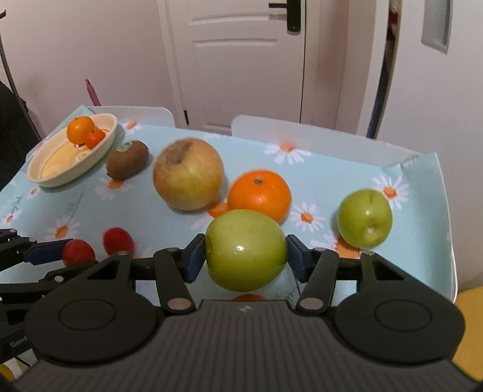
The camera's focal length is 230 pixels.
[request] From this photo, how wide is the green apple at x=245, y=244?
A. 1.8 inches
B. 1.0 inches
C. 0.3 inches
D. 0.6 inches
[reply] A
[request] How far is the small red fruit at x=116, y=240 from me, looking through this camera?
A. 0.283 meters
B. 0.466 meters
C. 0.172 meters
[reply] C
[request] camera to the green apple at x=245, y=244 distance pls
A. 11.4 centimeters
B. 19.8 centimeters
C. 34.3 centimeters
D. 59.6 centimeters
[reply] A
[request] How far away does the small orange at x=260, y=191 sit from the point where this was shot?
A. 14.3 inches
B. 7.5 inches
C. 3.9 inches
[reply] B
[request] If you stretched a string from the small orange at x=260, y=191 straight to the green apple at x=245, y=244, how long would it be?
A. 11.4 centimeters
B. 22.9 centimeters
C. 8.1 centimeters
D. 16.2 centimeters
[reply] C
